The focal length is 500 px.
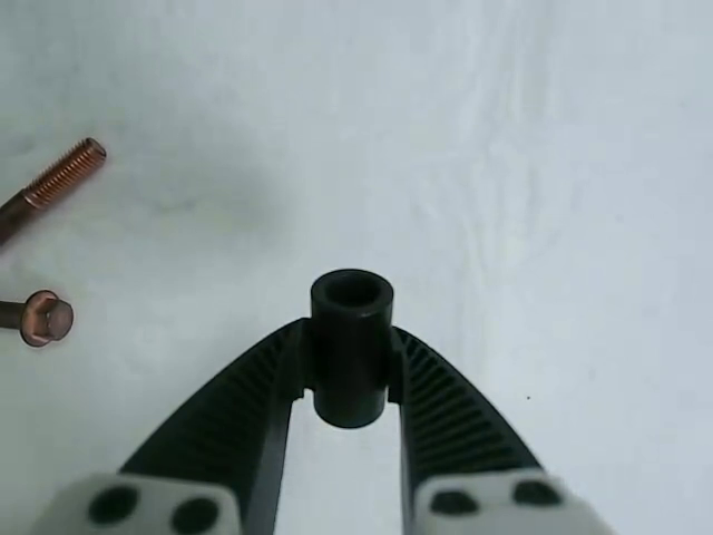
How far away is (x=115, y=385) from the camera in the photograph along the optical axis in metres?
0.198

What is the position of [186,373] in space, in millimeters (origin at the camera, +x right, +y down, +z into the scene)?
(-71, 41, 197)

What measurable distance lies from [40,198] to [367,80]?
0.399 feet

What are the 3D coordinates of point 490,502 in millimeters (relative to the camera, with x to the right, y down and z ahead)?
(18, 34, 74)

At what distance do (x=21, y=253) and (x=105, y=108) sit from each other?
0.207 feet

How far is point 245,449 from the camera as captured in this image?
0.087 m

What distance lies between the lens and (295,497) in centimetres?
20.8

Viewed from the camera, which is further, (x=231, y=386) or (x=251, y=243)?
(x=251, y=243)

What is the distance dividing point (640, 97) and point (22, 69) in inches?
8.51

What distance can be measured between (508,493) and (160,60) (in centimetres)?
17.1

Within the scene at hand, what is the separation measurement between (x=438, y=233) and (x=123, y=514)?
0.139 metres

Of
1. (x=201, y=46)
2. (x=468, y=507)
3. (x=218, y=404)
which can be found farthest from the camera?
(x=201, y=46)

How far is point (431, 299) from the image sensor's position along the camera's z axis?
191 millimetres

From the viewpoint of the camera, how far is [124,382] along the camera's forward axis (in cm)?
19.8

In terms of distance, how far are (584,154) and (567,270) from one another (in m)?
0.042

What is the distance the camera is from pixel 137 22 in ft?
0.565

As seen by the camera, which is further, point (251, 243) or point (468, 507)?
point (251, 243)

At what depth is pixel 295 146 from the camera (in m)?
0.180

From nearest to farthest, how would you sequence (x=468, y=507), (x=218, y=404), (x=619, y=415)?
(x=468, y=507), (x=218, y=404), (x=619, y=415)

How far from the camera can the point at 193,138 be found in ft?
0.589

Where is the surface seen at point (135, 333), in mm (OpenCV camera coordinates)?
(-89, 25, 194)

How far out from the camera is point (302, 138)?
0.589ft
